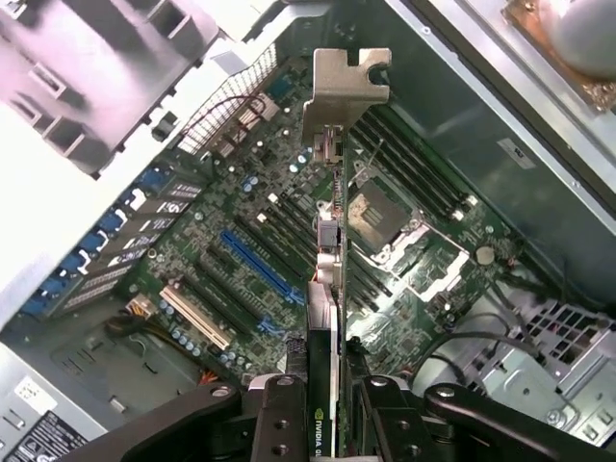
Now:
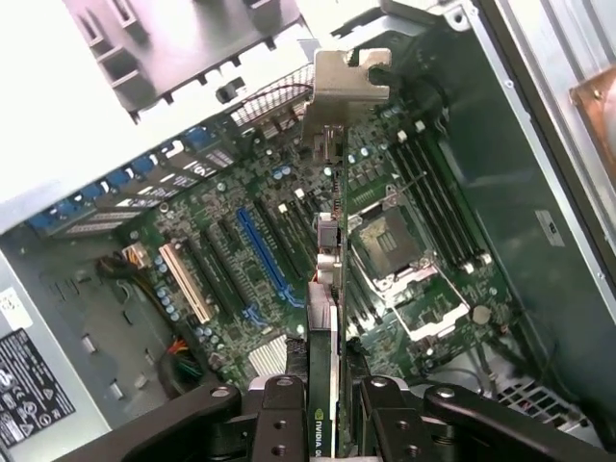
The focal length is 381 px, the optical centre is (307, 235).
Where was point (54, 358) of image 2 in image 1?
[88, 428]
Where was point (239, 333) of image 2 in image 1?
[261, 348]
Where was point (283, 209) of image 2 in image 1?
[262, 218]
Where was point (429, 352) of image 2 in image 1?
[447, 307]
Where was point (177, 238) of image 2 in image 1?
[174, 278]
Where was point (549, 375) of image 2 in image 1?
[570, 291]
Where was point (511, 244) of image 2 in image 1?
[491, 179]
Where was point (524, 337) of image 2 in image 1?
[534, 263]
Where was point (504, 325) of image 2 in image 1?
[511, 258]
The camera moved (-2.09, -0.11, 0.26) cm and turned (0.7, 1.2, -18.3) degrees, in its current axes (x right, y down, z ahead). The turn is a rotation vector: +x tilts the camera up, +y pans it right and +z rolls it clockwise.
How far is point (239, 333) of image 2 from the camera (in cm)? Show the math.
Match in image 1: (261, 348)
Lens distortion: small
Corrected for the turn = (261, 348) rotated by (-0.7, -1.2, 18.3) degrees = (219, 332)
Parallax in x = 219 − 239 = -20 px
Pixels from centre = 219 − 307 = -88 px
Depth = (focal length × move right − pixels from centre × move ahead) / parallax = (381 × (-2.09) − (-88) × 0.26) / (-20) = (-796.29 − (-22.88)) / (-20) = -773.41 / (-20) = 38.7 cm
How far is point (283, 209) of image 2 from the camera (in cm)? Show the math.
Match in image 1: (262, 218)
Lens distortion: small
Corrected for the turn = (262, 218) rotated by (-0.7, -1.2, 18.3) degrees = (261, 208)
Parallax in x = 261 − 283 = -22 px
Pixels from centre = 261 − 307 = -46 px
Depth = (focal length × move right − pixels from centre × move ahead) / parallax = (381 × (-2.09) − (-46) × 0.26) / (-22) = (-796.29 − (-11.96)) / (-22) = -784.33 / (-22) = 35.7 cm
